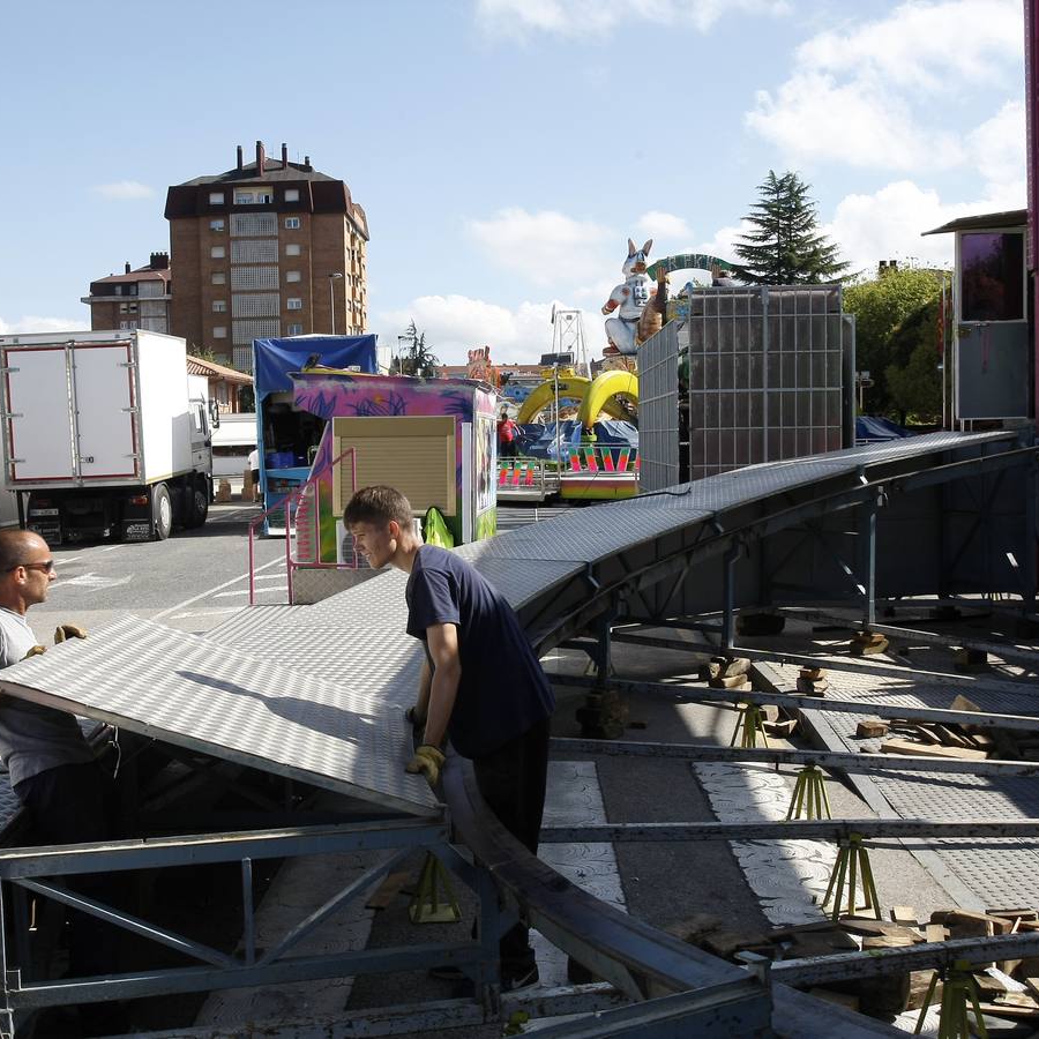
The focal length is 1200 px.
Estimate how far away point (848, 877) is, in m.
5.270
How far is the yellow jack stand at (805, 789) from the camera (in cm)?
653.5
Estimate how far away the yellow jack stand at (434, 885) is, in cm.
552.3
